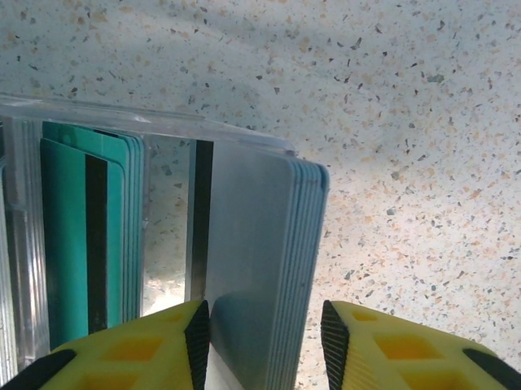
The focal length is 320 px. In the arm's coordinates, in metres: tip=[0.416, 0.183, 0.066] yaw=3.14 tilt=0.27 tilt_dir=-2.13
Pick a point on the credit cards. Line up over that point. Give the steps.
Credit cards: pixel (244, 244)
Where the gripper would land: (266, 316)
Error right in the image: about -0.007 m
Error up in the image: about 0.026 m
Image right, in the arm's axes = (cos(yaw), sin(yaw)) = (cos(3.14), sin(3.14)) = (-1.000, 0.002)
Image up, in the arm's axes = (-sin(yaw), cos(yaw)) = (-0.002, -1.000)
Move = error right * image right + error up * image up = -0.007 * (-1.000, 0.002) + 0.026 * (-0.002, -1.000) = (0.007, -0.026) m
New position = tip + move = (0.416, 0.183) + (0.007, -0.026) = (0.423, 0.157) m
Distance to move = sqrt(0.007^2 + (-0.026)^2) = 0.027 m
Lined up before the move (within 0.02 m)? 0.027 >= 0.02, so no
